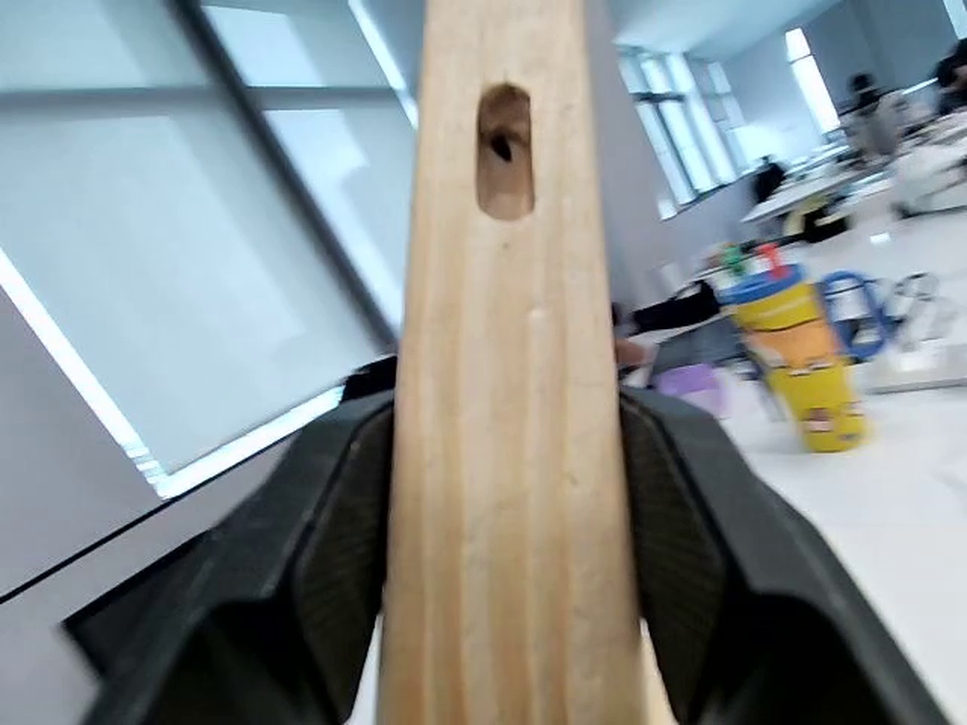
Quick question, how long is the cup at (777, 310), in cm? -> 21.7 centimetres
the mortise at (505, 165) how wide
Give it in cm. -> 1.1 centimetres
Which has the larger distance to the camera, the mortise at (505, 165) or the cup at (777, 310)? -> the cup
